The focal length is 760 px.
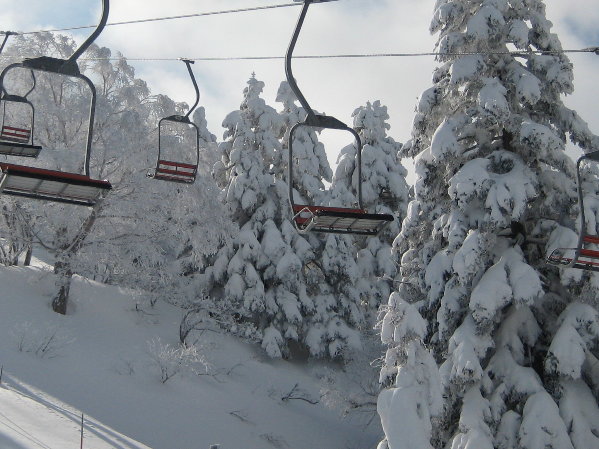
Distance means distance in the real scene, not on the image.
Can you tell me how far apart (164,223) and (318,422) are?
919 cm

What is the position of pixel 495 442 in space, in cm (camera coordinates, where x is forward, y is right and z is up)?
(1482, 364, -405)

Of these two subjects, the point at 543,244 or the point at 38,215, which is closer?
the point at 543,244

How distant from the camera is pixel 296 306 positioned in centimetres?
3145

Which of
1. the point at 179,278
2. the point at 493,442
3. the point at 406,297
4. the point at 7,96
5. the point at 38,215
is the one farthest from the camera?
the point at 179,278

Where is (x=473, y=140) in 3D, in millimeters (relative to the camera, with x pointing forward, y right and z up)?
(16164, 3611, 1774)

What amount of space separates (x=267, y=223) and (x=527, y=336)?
17713 mm

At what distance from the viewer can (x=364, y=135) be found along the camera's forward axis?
1393 inches

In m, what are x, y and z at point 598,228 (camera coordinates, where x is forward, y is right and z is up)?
(14.13, 5.31, -0.06)

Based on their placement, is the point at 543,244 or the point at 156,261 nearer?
the point at 543,244

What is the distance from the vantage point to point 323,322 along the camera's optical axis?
32.5m

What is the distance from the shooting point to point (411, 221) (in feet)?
55.2

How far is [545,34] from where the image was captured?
52.1 ft

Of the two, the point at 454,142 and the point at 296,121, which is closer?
the point at 454,142

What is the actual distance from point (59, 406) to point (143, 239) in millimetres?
8226

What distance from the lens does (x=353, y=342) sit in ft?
106

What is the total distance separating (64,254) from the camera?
25.0 m

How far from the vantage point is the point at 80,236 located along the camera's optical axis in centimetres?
2543

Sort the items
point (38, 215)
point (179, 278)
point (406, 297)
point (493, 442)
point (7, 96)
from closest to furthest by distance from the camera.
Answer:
point (7, 96) < point (493, 442) < point (406, 297) < point (38, 215) < point (179, 278)

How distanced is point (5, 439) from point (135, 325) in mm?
14921

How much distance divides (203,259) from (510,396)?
61.6 ft

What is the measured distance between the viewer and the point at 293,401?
28.9 meters

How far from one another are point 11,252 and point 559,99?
19.6m
